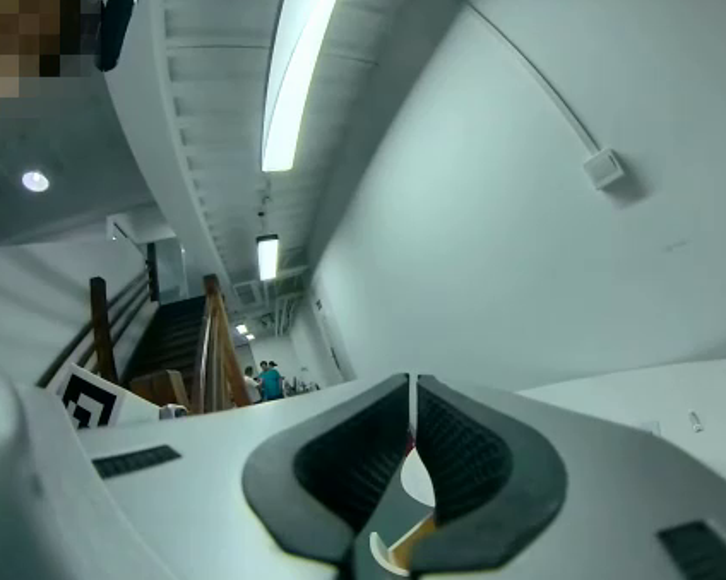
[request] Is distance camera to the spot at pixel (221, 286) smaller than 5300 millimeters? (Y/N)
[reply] Y
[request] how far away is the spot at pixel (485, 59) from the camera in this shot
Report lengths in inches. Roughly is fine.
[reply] 25
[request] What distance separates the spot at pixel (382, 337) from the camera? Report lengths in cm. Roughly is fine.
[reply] 213
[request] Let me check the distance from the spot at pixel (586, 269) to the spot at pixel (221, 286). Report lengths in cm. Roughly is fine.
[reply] 409
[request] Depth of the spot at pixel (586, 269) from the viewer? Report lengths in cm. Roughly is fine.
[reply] 60
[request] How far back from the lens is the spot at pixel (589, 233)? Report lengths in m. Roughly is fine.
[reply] 0.55
